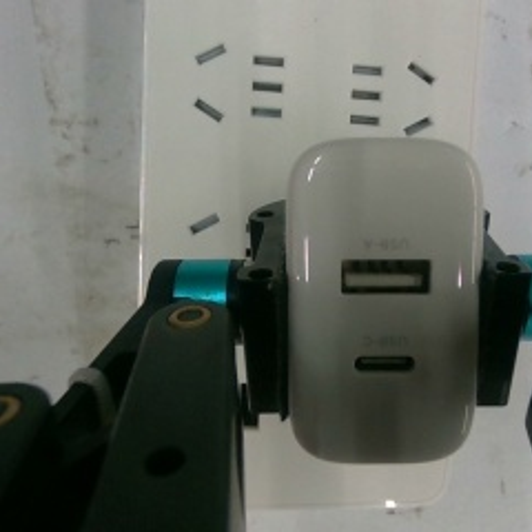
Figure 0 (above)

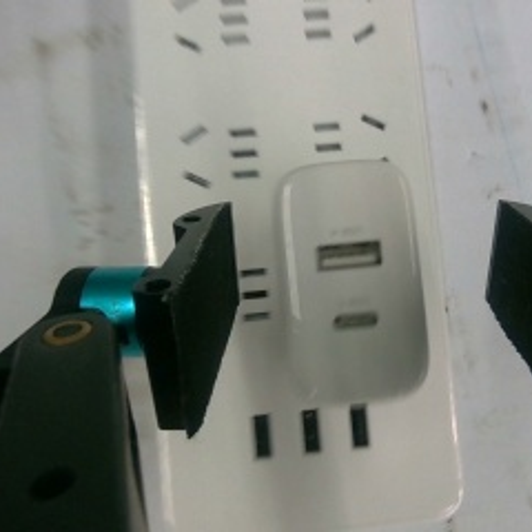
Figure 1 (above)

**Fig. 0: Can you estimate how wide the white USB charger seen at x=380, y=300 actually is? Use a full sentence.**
The span of the white USB charger seen at x=380, y=300 from edge to edge is 3.2 centimeters.

